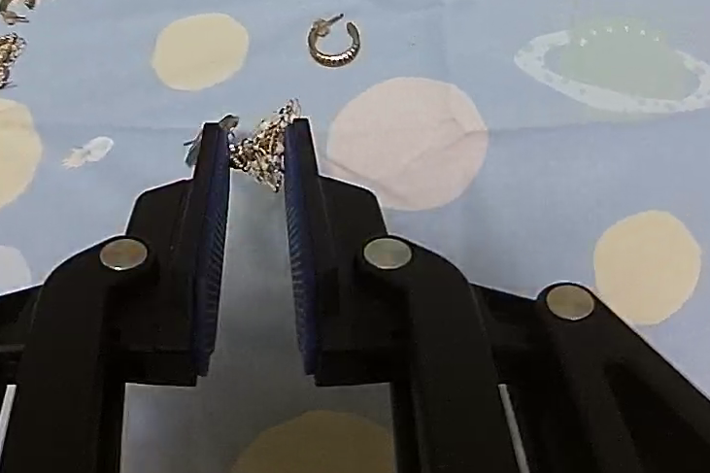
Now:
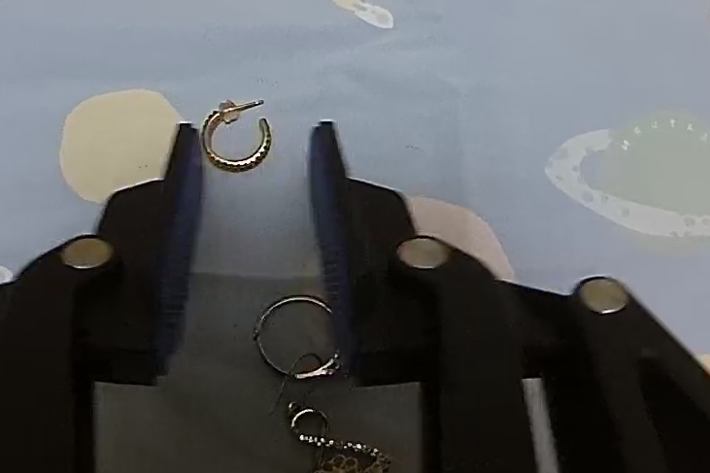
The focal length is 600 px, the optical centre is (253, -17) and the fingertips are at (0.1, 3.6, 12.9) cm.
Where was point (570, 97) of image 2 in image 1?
[537, 8]
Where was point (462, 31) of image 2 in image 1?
out of view
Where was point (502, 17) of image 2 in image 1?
out of view
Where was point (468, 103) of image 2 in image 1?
[454, 11]
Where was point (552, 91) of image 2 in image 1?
[522, 4]
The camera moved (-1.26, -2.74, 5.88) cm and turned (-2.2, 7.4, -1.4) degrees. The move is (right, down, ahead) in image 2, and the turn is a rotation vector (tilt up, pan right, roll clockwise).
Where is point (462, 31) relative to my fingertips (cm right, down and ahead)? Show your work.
In image 1: out of view, so can't triangulate
Estimated depth ≈ 16.1 cm
Right of the camera ≈ 5.9 cm
Down from the camera ≈ 1.3 cm
Offset = (right, down, depth) - fingertips = (5.9, 1.3, 16.1) - (0.1, 3.6, 12.9) = (5.8, -2.3, 3.2) cm
Would the fingertips close on that exact spot? no
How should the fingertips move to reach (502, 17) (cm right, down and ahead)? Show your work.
In image 1: out of view, so can't triangulate
Estimated depth ≈ 16.2 cm
Right of the camera ≈ 7.2 cm
Down from the camera ≈ 1.0 cm
Offset = (right, down, depth) - fingertips = (7.2, 1.0, 16.2) - (0.1, 3.6, 12.9) = (7.1, -2.6, 3.3) cm
Would the fingertips close on that exact spot? no
